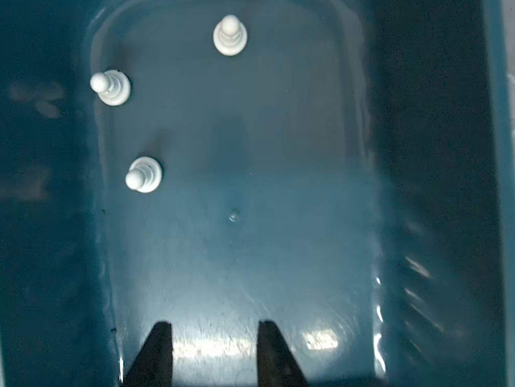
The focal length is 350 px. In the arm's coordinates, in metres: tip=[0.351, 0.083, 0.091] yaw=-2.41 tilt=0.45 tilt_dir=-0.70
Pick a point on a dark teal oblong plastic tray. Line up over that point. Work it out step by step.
Dark teal oblong plastic tray: pixel (490, 110)
Where the gripper would land: (220, 249)
Offset right in the image ≈ 0.081 m
Offset up in the image ≈ 0.059 m
Image right, in the arm's axes = (cos(yaw), sin(yaw)) = (cos(-2.41), sin(-2.41)) = (-0.744, -0.668)
Image up, in the arm's axes = (-sin(yaw), cos(yaw)) = (0.668, -0.744)
Move = offset right × image right + offset up × image up = 0.081 × (-0.744, -0.668) + 0.059 × (0.668, -0.744) = (-0.021, -0.098) m
New position = tip + move = (0.351, 0.083) + (-0.021, -0.098) = (0.330, -0.015) m
Distance to move = √((-0.021)² + (-0.098)²) = 0.100 m
Lined up to begin with (within 0.02 m)? 0.100 ≥ 0.02, so no
